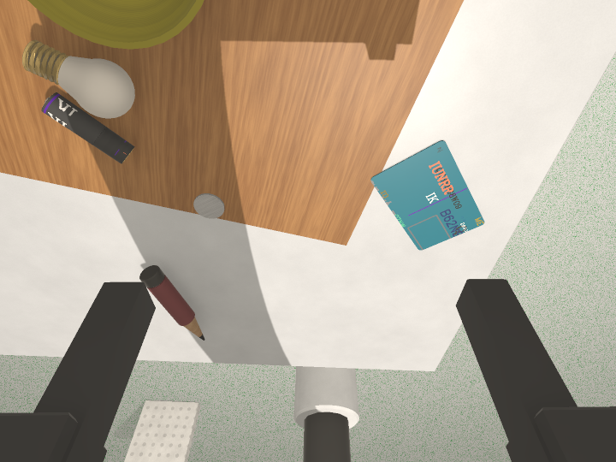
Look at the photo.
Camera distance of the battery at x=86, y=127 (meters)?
0.216 m.
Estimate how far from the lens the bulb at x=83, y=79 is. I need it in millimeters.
The bulb at x=83, y=79 sits about 183 mm away.
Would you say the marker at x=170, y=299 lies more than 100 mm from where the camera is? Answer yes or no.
yes
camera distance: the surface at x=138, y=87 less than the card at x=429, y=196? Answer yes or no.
yes
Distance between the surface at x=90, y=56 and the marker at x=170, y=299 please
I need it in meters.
About 0.201 m apart.
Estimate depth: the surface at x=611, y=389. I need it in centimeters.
It's 176.5 cm away.
